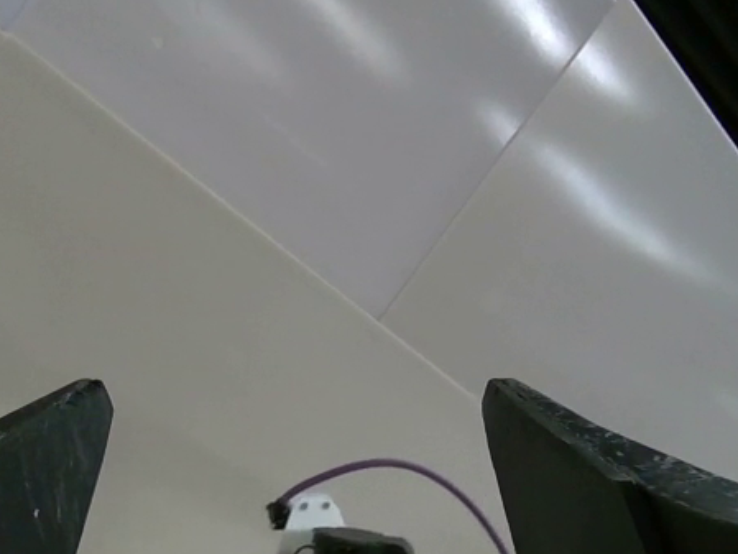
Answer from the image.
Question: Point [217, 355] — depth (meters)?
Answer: 0.843 meters.

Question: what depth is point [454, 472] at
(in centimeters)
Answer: 102.4 centimeters.

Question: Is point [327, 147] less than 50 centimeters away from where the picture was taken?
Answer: Nope.

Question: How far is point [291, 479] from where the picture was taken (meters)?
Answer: 0.910 meters.

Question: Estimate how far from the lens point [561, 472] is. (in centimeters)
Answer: 10.7 centimeters.

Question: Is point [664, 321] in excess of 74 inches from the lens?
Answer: Nope.

